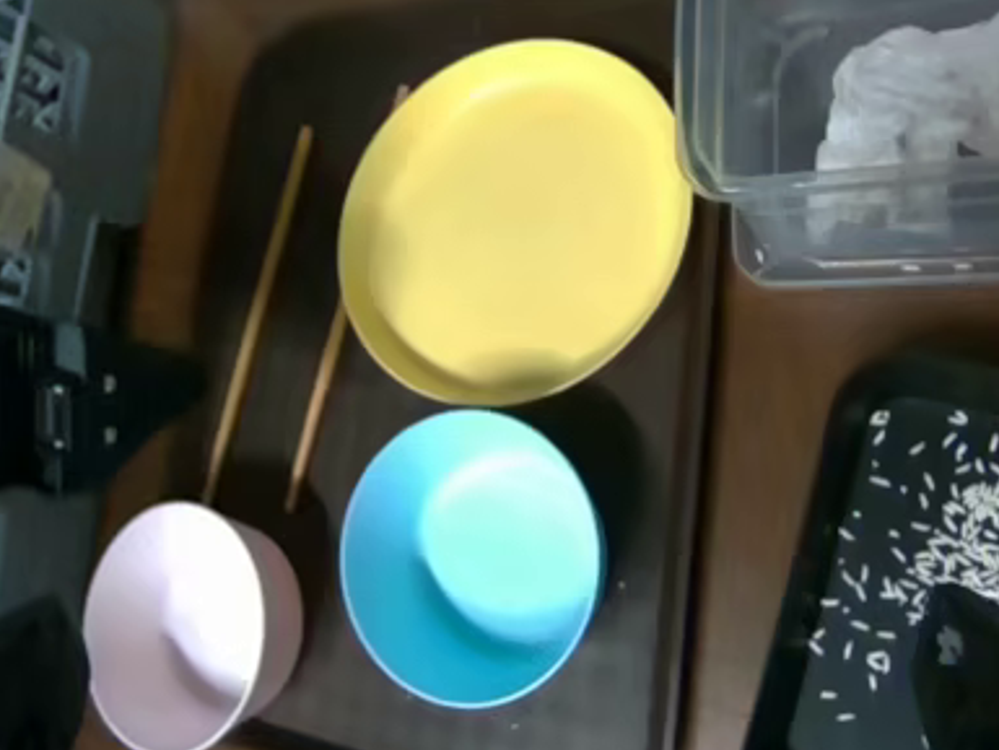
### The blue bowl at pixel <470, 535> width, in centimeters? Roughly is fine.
11 cm or so.

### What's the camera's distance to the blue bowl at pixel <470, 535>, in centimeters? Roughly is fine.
Close to 39 cm.

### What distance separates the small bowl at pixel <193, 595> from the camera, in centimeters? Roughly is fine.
Approximately 46 cm.

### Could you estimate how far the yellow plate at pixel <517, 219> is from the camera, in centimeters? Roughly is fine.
I'd say 42 cm.

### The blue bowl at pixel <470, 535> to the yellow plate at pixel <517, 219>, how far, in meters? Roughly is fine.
approx 0.15 m

